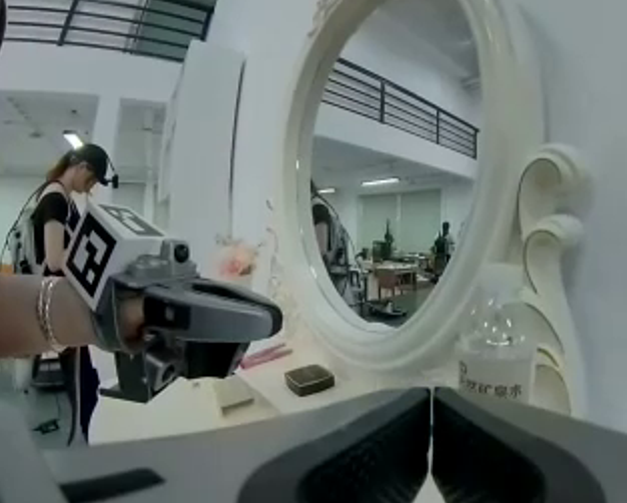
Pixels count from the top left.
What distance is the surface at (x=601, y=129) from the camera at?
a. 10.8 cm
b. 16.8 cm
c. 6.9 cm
b.
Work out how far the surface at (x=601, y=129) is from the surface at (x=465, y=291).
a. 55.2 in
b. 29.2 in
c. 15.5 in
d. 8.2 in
d.
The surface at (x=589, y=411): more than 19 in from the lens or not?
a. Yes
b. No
b.
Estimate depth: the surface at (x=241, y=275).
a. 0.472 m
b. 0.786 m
b.
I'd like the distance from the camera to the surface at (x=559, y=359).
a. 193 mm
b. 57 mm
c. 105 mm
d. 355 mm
a.
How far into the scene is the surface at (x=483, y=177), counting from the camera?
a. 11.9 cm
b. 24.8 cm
b.
